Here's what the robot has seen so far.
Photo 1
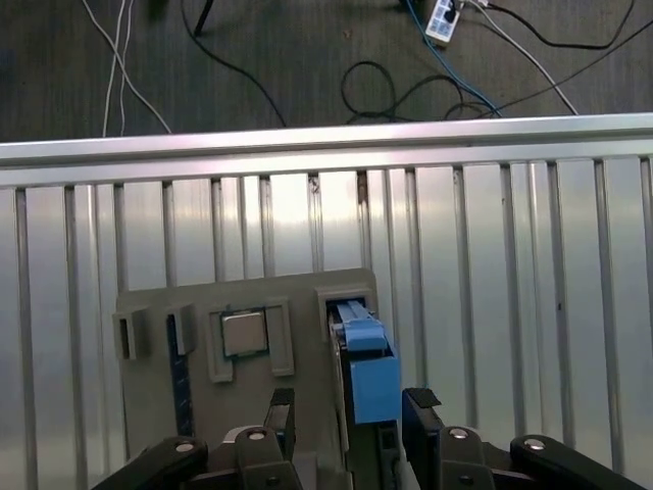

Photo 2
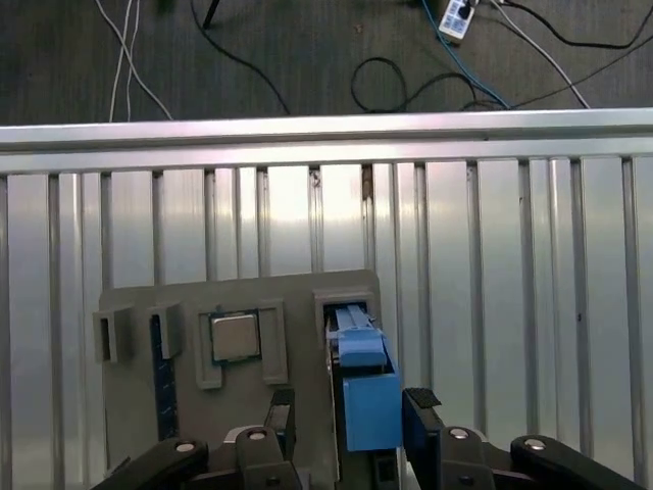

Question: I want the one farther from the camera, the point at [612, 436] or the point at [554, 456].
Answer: The point at [612, 436]

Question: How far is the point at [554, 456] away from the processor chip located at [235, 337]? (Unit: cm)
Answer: 22.1 cm

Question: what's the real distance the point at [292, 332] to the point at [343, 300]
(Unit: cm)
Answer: 5.3 cm

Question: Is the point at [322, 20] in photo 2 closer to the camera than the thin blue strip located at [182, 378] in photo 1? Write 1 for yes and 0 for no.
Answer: 0

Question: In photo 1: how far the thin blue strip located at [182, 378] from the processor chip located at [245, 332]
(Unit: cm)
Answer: 5.8 cm

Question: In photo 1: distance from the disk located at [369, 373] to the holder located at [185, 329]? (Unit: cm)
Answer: 18.0 cm

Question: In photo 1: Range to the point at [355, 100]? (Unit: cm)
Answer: 118.3 cm

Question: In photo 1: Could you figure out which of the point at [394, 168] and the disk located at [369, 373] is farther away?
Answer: The point at [394, 168]

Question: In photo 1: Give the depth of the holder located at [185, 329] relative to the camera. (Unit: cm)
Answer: 30.2 cm

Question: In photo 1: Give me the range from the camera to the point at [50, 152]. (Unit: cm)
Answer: 32.7 cm

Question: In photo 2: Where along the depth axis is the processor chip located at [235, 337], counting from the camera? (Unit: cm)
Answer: 28.7 cm

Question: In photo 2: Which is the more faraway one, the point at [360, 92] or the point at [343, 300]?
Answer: The point at [360, 92]

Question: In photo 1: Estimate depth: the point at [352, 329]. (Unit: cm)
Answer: 17.9 cm

